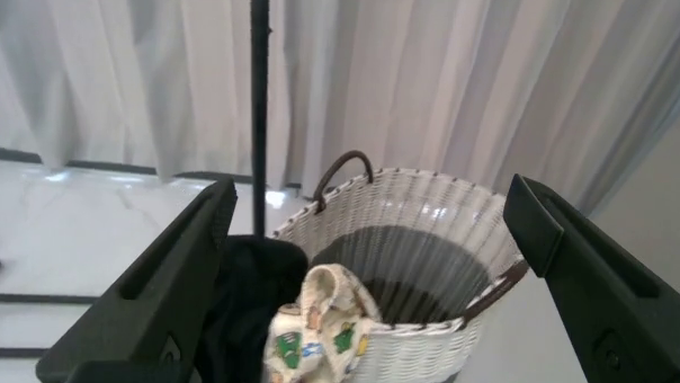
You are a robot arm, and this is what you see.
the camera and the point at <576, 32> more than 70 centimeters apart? Yep.
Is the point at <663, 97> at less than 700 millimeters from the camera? Nope.
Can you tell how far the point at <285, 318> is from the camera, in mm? 412 millimeters.
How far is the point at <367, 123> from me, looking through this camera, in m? 1.294 meters.
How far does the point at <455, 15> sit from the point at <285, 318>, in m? 1.043 meters.
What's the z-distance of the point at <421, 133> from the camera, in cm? 132.2 centimeters.
